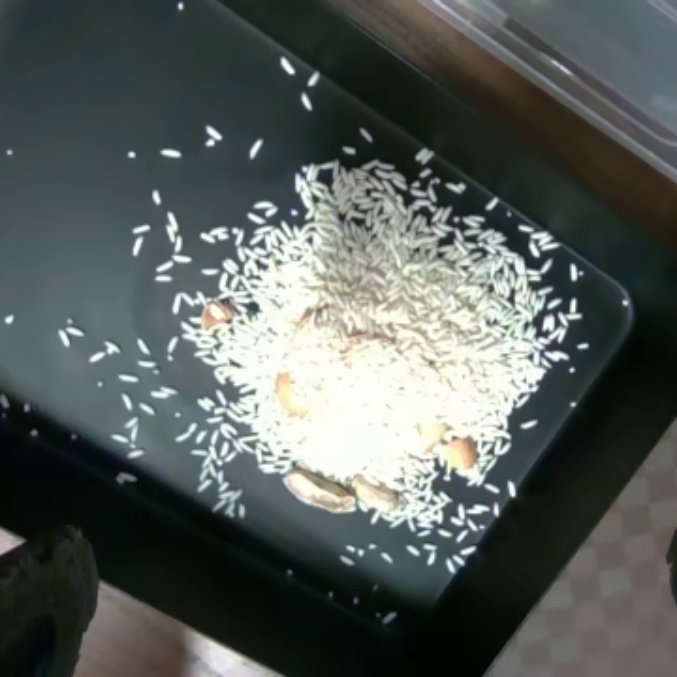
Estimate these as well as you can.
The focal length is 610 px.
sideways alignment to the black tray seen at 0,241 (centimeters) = 13 left
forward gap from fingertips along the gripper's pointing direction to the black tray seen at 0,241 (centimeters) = 13
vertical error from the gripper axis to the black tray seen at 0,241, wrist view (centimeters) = 1 up
